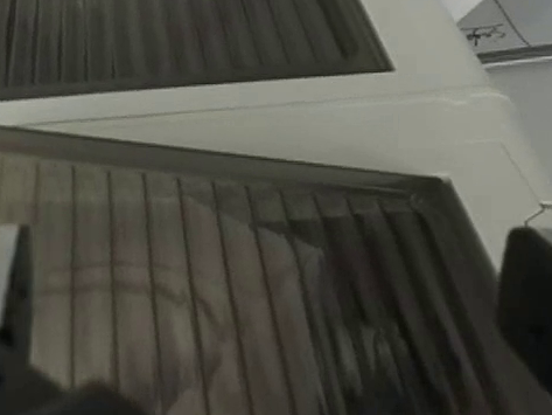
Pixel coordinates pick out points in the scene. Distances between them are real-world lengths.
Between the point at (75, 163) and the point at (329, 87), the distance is 106 millimetres.
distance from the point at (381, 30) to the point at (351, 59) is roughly 21 millimetres
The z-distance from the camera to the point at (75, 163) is 320 millimetres.
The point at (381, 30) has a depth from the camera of 373 millimetres.
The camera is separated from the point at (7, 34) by 378 millimetres.
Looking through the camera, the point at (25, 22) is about 383 millimetres away.
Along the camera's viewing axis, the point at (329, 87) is 349 millimetres out.
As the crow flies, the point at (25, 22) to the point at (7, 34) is 11 millimetres.
